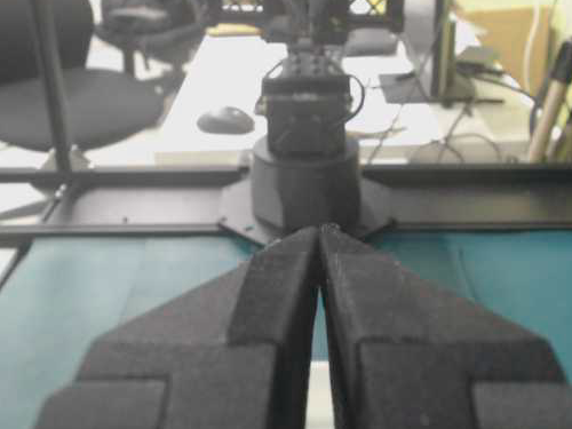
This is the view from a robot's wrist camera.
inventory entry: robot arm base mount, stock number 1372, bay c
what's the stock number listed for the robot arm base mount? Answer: 1372
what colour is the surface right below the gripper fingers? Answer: it's teal, a sort of blue-green.
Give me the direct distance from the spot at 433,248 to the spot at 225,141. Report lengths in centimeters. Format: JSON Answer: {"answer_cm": 66.1}
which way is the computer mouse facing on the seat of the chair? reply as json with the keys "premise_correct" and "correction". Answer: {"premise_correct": false, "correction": "the mouse isn't on a chair seat, it's on a desk in the background"}
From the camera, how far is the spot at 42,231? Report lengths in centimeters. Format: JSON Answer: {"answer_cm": 88.4}
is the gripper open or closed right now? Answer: closed, fingertips together
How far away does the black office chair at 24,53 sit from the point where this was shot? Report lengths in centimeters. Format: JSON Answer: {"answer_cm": 291.9}
